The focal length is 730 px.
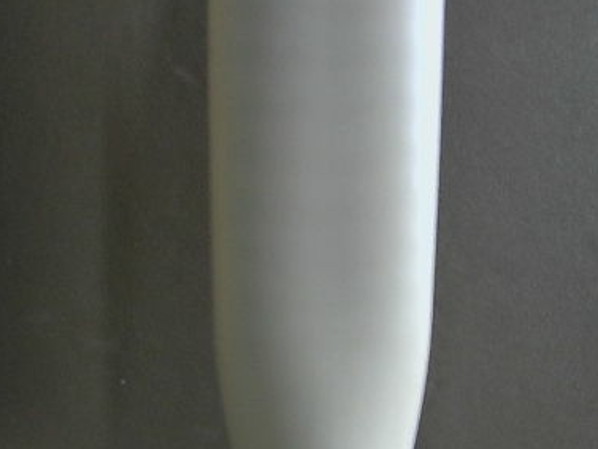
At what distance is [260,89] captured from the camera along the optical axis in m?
0.123

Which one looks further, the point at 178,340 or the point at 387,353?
the point at 178,340

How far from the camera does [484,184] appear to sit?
0.222 m

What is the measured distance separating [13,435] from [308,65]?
156mm

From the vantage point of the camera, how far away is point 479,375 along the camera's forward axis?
224mm

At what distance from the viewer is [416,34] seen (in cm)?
12.6

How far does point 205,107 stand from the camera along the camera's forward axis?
21.5 centimetres

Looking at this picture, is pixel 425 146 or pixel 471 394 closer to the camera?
pixel 425 146

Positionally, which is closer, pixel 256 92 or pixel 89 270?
pixel 256 92

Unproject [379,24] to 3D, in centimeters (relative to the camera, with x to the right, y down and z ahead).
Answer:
(1.3, -3.2, 12.3)

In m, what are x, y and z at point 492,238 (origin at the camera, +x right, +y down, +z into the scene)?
(0.057, 0.004, 0.222)

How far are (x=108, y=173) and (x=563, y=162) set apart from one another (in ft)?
0.439

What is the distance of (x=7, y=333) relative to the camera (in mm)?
213

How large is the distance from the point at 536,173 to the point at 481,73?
0.034 metres

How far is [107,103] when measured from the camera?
21.3cm

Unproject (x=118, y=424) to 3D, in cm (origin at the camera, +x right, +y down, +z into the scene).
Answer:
(-5.5, 6.0, 21.6)

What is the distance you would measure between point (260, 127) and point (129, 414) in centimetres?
12.7

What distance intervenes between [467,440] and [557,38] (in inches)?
4.79

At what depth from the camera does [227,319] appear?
125 millimetres

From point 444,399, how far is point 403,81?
0.128 m

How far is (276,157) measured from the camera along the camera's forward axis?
0.397ft
